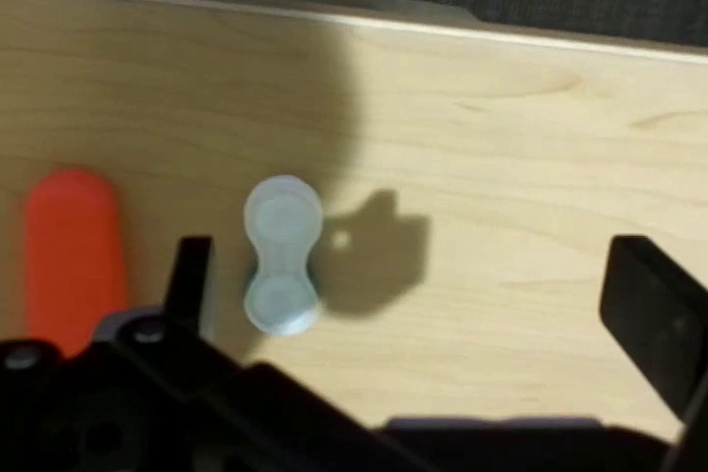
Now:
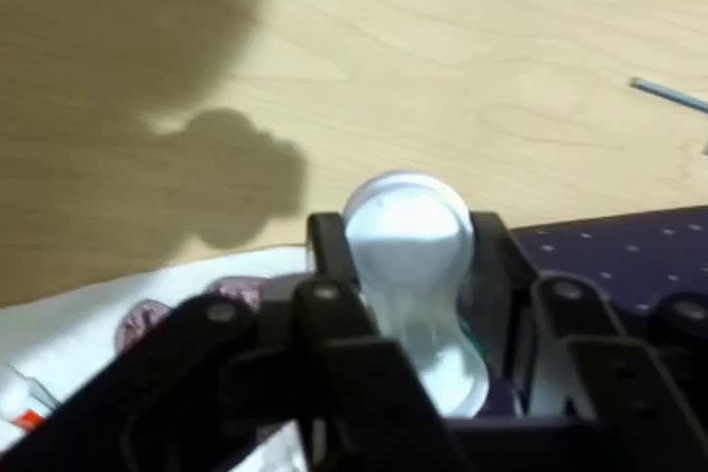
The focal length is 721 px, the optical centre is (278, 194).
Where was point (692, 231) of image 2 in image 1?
out of view
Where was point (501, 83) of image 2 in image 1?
out of view
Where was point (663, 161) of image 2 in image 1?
out of view
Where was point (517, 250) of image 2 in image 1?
on the gripper
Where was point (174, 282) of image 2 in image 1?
out of view
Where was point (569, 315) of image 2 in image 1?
on the gripper
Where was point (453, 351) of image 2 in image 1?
out of view
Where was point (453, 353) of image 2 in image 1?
out of view
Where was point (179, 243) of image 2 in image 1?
hidden
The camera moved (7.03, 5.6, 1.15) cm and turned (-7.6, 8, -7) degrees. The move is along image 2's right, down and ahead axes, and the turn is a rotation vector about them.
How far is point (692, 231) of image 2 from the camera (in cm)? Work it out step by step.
Same point in image 1: out of view, so can't triangulate
Depth ≈ 34.1 cm
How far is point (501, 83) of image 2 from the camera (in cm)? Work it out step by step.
Same point in image 1: out of view, so can't triangulate
Depth ≈ 31.5 cm
